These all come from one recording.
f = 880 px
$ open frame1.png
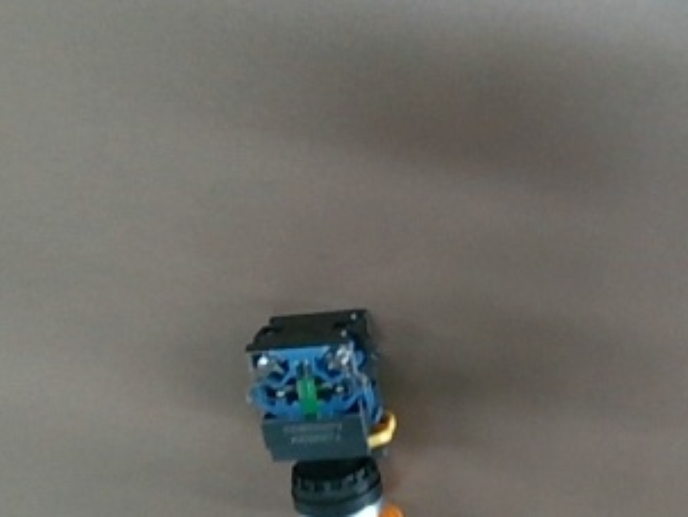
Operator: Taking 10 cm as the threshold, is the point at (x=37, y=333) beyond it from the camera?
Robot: Yep
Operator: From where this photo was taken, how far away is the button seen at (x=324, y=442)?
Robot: 27.1 cm
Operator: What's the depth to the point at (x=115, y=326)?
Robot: 30.4 cm
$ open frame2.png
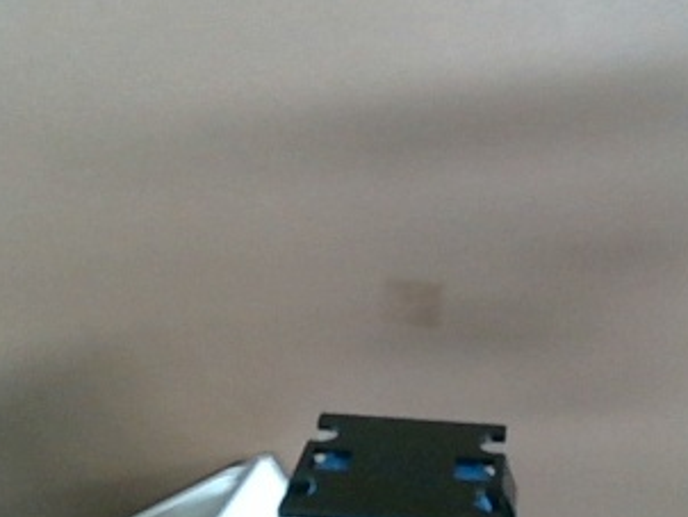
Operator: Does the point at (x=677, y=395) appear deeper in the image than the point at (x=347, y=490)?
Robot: Yep
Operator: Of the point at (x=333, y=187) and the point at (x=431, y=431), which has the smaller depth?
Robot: The point at (x=431, y=431)
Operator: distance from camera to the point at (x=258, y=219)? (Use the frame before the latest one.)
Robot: 28.3 cm
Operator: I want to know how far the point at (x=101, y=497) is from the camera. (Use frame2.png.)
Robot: 52.0 cm
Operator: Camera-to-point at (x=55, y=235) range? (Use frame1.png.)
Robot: 29.7 cm
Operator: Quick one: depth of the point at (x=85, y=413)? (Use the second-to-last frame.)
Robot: 31.7 cm
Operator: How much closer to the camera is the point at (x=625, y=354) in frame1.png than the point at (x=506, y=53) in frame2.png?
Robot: 11.6 cm
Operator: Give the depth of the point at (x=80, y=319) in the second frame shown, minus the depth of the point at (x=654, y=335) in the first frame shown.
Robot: 21.6 cm
